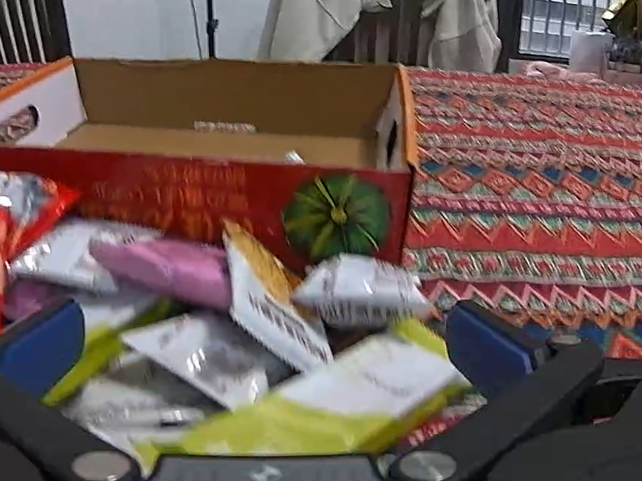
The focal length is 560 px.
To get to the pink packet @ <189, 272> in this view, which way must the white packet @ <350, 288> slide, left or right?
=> left
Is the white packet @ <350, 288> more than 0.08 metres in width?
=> No.
